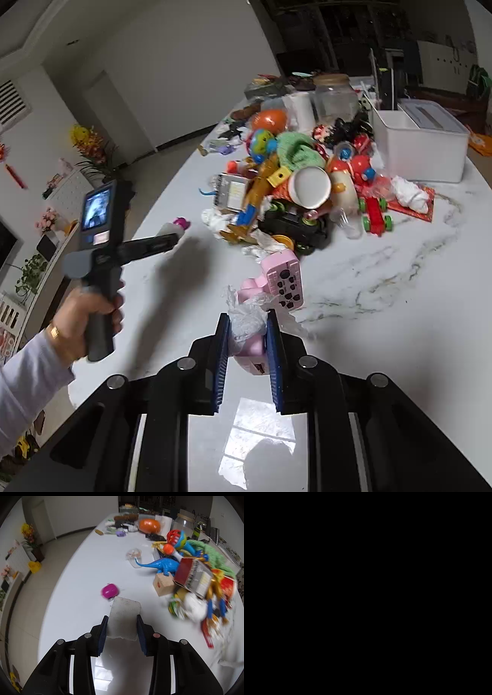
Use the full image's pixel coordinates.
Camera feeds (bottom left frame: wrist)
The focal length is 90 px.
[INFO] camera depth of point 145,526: 32 centimeters
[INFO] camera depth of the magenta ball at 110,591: 18 centimeters
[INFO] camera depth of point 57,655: 5 centimeters
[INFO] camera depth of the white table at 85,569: 24 centimeters
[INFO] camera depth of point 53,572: 133 centimeters
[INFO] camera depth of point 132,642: 14 centimeters
